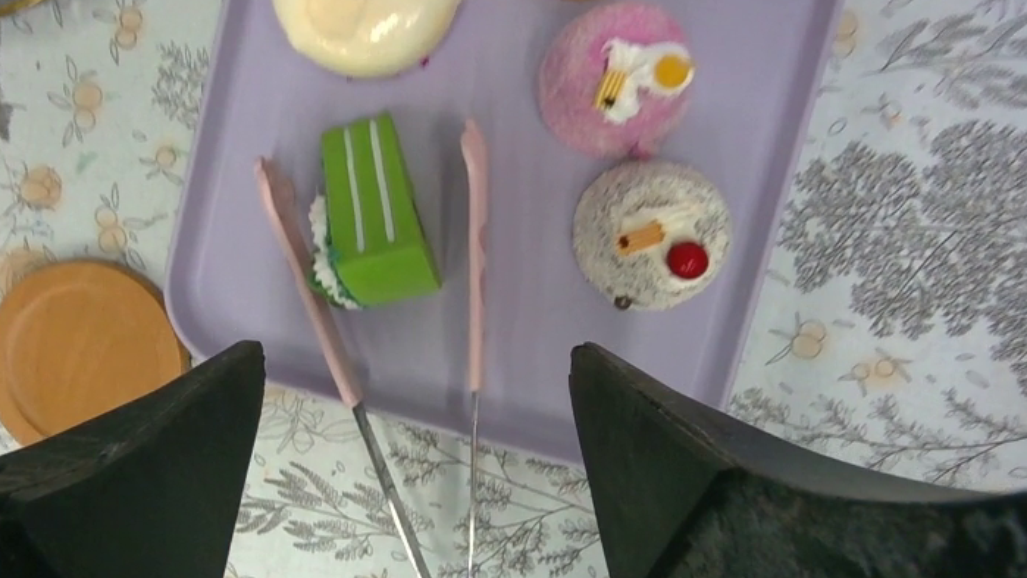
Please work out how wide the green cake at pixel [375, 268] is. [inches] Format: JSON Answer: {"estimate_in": 1.5}
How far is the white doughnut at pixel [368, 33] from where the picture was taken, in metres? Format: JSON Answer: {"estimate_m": 0.218}
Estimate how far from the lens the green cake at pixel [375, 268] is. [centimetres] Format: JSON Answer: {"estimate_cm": 21.2}
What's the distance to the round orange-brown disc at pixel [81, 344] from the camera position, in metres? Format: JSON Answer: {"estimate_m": 0.264}
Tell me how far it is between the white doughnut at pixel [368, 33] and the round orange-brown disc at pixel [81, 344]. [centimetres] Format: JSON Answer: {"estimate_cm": 17.3}
